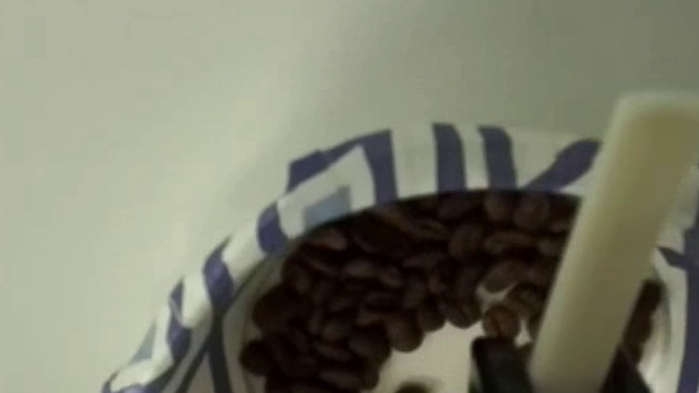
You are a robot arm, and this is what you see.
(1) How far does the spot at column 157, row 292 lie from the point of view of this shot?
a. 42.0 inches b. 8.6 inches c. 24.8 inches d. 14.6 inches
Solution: b
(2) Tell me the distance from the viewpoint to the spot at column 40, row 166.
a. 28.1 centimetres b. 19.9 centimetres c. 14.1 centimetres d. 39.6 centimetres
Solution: b
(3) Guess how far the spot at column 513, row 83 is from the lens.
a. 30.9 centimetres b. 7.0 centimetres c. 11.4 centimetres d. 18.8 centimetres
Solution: d
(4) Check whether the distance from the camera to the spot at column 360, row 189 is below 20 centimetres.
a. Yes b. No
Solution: a
